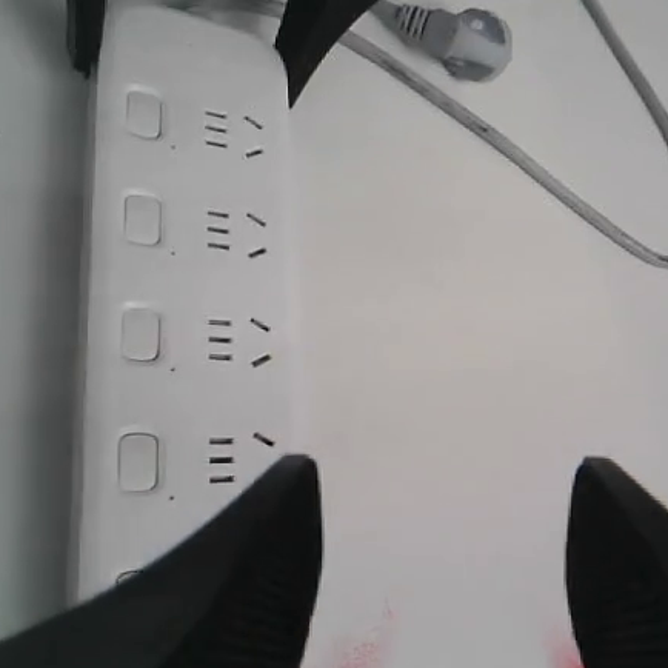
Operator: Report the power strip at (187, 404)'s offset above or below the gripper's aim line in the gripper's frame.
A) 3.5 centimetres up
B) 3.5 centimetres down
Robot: B) 3.5 centimetres down
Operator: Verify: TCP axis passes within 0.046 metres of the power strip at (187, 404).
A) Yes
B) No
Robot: B) No
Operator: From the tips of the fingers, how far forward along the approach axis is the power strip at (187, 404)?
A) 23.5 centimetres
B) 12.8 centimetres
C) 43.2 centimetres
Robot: B) 12.8 centimetres
